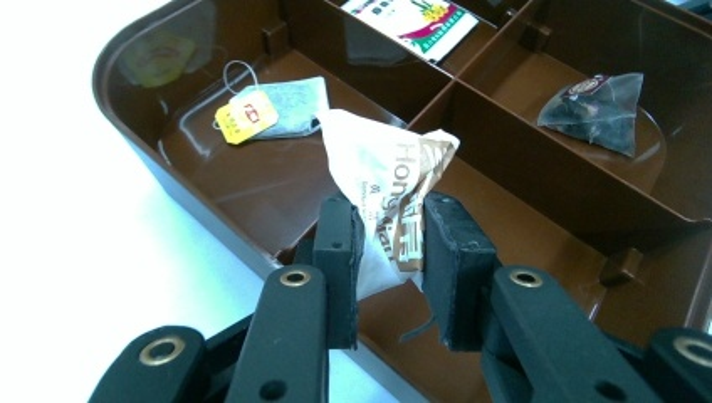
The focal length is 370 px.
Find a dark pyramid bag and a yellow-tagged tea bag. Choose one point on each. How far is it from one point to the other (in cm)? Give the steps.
Dark pyramid bag: pixel (598, 108), depth ≈ 21.0 cm
Yellow-tagged tea bag: pixel (281, 106), depth ≈ 21.1 cm
Gap across the image ≈ 18.4 cm
Depth gap = 21.1 - 21.0 = 0.1 cm
Distance = sqrt(gap across the image^2 + depth gap^2) = sqrt(18.4^2 + 0.1^2) = 18.4 cm
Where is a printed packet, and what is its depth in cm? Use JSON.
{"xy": [412, 17], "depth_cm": 25.6}
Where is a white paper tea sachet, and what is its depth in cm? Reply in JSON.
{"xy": [387, 180], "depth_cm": 9.6}
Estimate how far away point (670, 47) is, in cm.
21.2
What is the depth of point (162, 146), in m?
0.201
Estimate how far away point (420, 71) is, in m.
0.189
